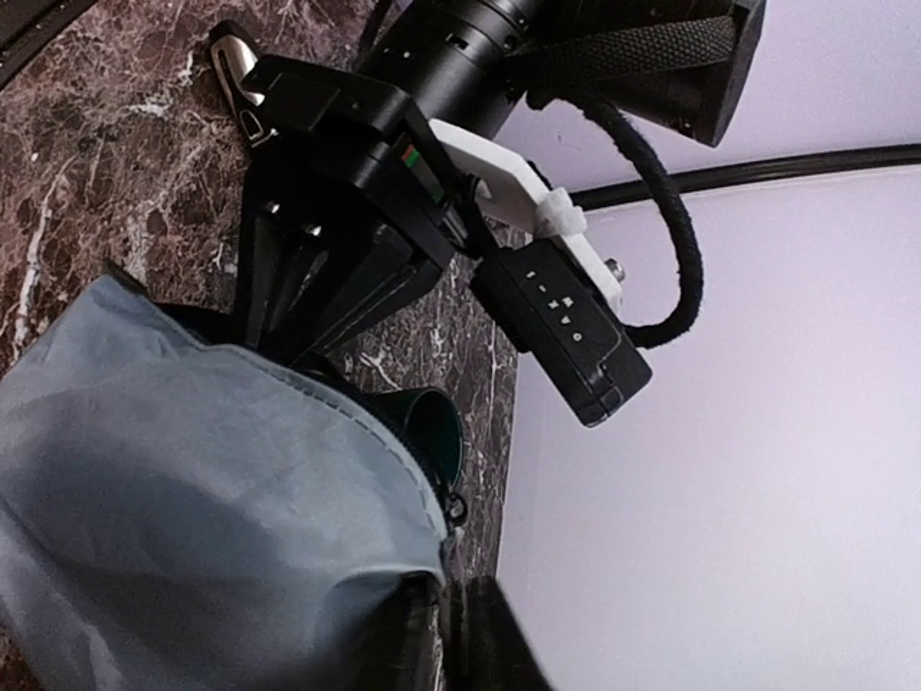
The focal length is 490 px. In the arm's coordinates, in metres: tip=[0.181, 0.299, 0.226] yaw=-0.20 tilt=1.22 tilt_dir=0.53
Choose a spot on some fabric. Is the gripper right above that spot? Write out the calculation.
Fabric: at (259, 497)
Going straight down, the gripper lands at: (62, 495)
Offset right in the image ≈ -0.027 m, ignoring height (the point only appears right of the landing spot because of the viewpoint)
Offset up in the image ≈ 0.021 m
Image right, in the arm's axes = (cos(yaw), sin(yaw)) = (cos(-0.20), sin(-0.20)) = (0.980, -0.199)
Image up, in the arm's axes = (-sin(yaw), cos(yaw)) = (0.199, 0.980)
Move = offset right * image right + offset up * image up = -0.027 * (0.980, -0.199) + 0.021 * (0.199, 0.980) = (-0.022, 0.026) m
Goal = tip + move = (0.181, 0.299) + (-0.022, 0.026) = (0.159, 0.325) m
Distance to move = sqrt((-0.022)^2 + 0.026^2) = 0.034 m
Lined up (within 0.02 m)? 0.034 >= 0.02, so no
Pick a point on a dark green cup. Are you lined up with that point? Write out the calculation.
Dark green cup: at (433, 431)
Going straight down, the gripper lands at: (62, 495)
Offset right in the image ≈ 0.264 m
Offset up in the image ≈ 0.052 m
Image right, in the arm's axes = (cos(yaw), sin(yaw)) = (cos(-0.20), sin(-0.20)) = (0.980, -0.199)
Image up, in the arm's axes = (-sin(yaw), cos(yaw)) = (0.199, 0.980)
Move = offset right * image right + offset up * image up = 0.264 * (0.980, -0.199) + 0.052 * (0.199, 0.980) = (0.269, -0.002) m
Goal = tip + move = (0.181, 0.299) + (0.269, -0.002) = (0.450, 0.297) m
Distance to move = sqrt(0.269^2 + (-0.002)^2) = 0.269 m
Lined up (within 0.02 m)? 0.269 >= 0.02, so no
